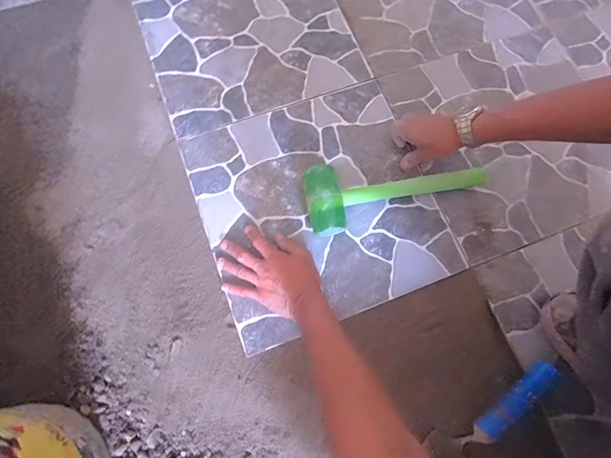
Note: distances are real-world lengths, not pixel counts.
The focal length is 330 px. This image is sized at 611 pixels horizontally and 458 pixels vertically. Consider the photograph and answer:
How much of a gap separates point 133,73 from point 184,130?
159 millimetres

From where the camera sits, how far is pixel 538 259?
0.629m

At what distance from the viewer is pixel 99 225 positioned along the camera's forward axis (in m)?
0.566

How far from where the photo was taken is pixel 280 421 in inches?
19.80

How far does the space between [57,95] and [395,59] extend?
2.170ft

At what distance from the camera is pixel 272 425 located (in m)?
0.504

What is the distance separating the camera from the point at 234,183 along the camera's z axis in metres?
0.584

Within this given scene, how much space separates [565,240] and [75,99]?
92.9 cm

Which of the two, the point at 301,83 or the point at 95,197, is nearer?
the point at 95,197

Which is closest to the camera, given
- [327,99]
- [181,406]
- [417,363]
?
[181,406]

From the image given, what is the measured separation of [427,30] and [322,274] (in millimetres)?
549

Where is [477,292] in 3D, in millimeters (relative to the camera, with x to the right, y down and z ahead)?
(291, 108, 554)

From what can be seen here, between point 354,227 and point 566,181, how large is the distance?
1.329 ft

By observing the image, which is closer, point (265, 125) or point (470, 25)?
point (265, 125)

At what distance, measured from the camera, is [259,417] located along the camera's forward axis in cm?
50.7

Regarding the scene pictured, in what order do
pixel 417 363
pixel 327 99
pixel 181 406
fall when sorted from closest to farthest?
pixel 181 406
pixel 417 363
pixel 327 99

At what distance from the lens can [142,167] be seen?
1.920ft

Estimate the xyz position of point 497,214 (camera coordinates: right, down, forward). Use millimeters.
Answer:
(345, -26, 588)

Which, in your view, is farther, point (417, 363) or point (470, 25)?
point (470, 25)

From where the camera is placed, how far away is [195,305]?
53.2 centimetres

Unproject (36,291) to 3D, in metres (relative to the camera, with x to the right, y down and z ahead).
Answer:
(-0.442, 0.103, 0.539)

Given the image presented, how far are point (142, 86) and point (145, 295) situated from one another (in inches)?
15.53

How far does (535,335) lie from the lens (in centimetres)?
54.4
